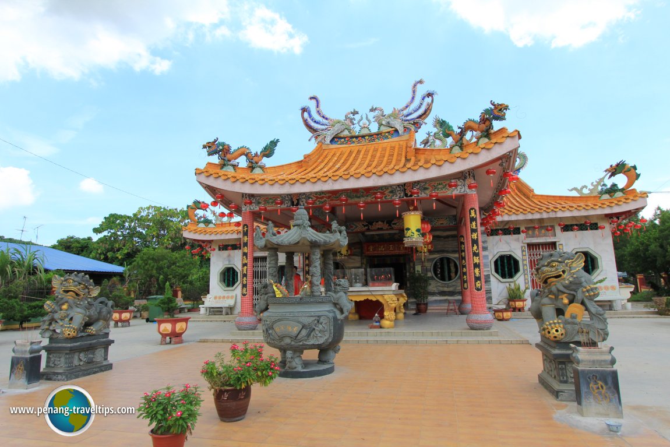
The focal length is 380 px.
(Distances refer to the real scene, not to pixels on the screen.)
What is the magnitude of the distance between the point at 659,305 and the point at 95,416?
14637 millimetres

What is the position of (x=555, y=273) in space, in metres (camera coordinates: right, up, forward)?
(2.33, -0.52, 4.02)

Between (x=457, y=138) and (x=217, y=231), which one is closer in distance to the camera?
(x=457, y=138)

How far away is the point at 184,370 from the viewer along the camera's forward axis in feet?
18.6

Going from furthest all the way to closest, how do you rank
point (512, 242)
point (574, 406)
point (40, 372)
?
point (512, 242) > point (40, 372) > point (574, 406)

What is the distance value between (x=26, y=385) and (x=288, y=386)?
3.31 m

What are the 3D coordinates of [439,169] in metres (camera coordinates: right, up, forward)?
(2.21, 1.14, 8.02)

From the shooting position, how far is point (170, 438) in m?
2.62

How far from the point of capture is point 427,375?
5016mm

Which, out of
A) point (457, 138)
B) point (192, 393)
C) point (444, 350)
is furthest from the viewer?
point (457, 138)

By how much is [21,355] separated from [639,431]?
21.9ft

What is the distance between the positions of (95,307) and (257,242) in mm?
2618

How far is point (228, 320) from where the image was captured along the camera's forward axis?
13.4 meters

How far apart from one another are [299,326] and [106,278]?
65.6 feet

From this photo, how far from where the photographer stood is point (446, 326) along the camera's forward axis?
27.9 ft

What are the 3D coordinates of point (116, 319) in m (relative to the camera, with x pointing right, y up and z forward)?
(-7.32, -3.21, 12.75)

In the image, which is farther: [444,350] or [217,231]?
[217,231]

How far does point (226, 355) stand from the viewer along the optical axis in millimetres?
6855

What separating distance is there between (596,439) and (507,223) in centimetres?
1005

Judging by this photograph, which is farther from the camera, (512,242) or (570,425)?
(512,242)

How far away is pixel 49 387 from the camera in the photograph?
486 cm

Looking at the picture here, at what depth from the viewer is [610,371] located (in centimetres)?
332

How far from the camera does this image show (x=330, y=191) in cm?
897
